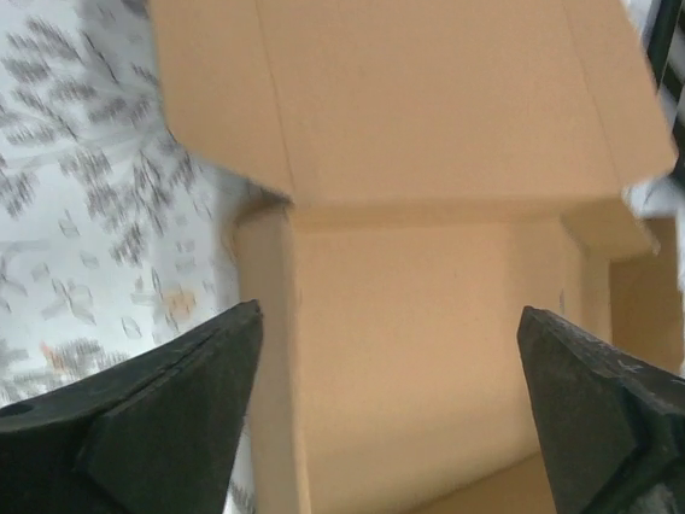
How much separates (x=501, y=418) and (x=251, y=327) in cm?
27.6

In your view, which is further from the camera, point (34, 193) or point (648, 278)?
point (648, 278)

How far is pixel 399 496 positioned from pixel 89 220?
0.23 meters

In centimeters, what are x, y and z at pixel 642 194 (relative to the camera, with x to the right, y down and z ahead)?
(28.4, -5.9, 46.3)

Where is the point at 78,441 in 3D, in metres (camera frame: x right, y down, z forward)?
(-0.033, 0.023, 0.069)

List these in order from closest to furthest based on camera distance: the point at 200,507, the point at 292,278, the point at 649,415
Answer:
the point at 649,415
the point at 200,507
the point at 292,278

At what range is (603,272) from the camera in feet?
1.40

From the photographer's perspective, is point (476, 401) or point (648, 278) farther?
point (648, 278)

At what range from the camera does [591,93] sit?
1.156ft

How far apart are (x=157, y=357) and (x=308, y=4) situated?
0.652 ft

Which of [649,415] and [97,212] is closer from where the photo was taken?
[649,415]

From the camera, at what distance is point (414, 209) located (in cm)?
27.3

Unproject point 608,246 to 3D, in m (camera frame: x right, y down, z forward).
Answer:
(0.217, -0.008, 0.401)

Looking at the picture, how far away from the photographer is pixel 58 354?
8.99 inches

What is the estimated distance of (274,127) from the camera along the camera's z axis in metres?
0.22

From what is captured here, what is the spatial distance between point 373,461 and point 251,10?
0.811ft

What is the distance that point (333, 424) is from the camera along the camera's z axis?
0.29 m

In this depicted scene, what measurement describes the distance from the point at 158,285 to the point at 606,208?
30.0cm

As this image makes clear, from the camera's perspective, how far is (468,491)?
336mm

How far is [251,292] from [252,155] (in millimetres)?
75

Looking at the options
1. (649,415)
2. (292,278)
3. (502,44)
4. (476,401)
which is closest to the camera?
(649,415)

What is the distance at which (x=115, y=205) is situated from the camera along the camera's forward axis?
24.0 cm

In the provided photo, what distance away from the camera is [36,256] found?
22.5 centimetres
